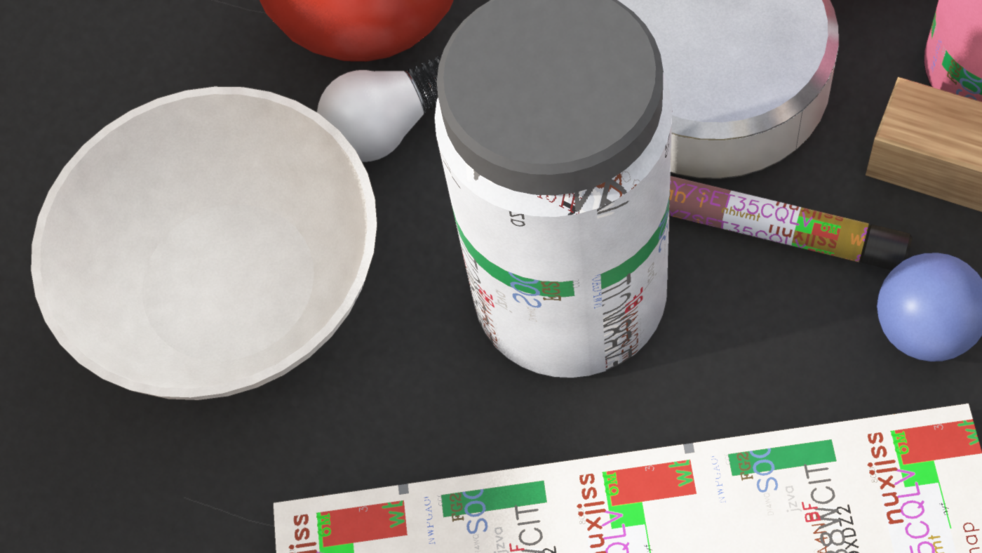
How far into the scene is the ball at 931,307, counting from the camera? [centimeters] 49.5 centimetres
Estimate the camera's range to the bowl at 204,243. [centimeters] 56.1 centimetres
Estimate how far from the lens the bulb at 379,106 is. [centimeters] 55.0 centimetres
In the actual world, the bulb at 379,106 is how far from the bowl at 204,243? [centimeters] 7.9 centimetres
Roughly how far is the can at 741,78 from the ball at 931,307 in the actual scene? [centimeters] 10.1 centimetres
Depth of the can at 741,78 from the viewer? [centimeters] 53.6 centimetres
